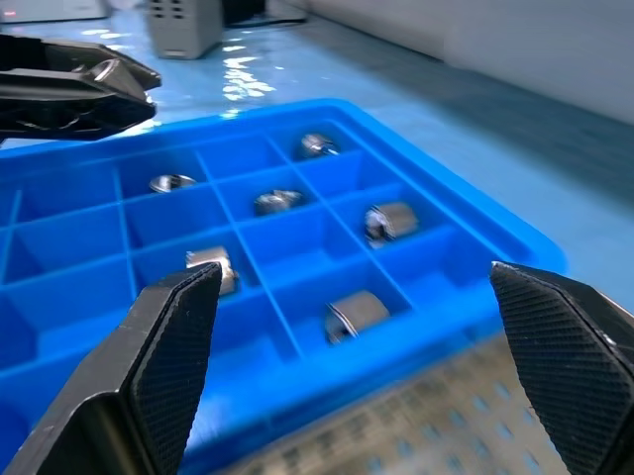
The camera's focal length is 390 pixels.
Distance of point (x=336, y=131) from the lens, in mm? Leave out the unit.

294

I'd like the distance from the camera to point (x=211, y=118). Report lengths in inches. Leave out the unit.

10.5

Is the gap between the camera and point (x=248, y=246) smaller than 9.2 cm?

no

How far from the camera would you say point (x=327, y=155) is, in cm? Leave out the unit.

28.0

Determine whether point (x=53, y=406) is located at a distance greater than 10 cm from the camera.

no

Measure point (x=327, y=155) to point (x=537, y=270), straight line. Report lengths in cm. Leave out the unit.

20.5

